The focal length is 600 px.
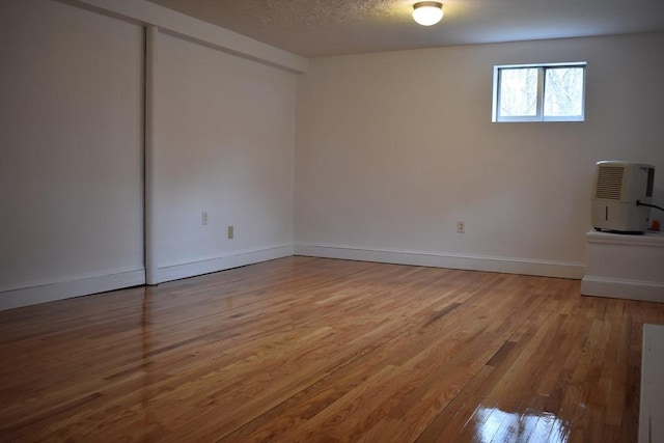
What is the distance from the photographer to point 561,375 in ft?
8.72

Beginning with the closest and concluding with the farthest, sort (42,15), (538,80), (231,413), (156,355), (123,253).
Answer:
(231,413) < (156,355) < (42,15) < (123,253) < (538,80)

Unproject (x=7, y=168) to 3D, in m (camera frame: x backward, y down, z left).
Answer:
(-3.56, -0.32, 1.93)

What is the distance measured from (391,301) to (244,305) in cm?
103

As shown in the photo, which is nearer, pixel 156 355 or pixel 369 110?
pixel 156 355

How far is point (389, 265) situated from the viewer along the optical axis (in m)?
5.97

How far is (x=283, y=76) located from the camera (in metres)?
6.23

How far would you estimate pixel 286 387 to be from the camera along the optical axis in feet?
7.97

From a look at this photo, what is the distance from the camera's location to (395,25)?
4.93 meters

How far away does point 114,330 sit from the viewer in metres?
3.25

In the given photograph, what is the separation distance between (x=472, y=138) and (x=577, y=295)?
182 centimetres

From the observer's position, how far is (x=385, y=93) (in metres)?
6.05

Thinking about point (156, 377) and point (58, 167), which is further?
point (58, 167)

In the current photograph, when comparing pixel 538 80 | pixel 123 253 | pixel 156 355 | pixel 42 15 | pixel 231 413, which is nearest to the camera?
pixel 231 413

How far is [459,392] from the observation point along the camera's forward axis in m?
2.41

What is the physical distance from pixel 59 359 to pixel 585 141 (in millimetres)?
4500

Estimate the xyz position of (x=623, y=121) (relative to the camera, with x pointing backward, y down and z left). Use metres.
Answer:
(-5.12, -0.85, -2.50)

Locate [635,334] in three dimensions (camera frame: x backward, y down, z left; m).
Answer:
(-3.41, 0.65, -1.73)

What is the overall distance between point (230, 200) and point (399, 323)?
251 centimetres

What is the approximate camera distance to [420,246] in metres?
5.97

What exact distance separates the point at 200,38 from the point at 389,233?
2.63 m

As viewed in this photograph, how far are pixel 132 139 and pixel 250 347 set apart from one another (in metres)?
2.17

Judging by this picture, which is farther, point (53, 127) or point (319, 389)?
point (53, 127)
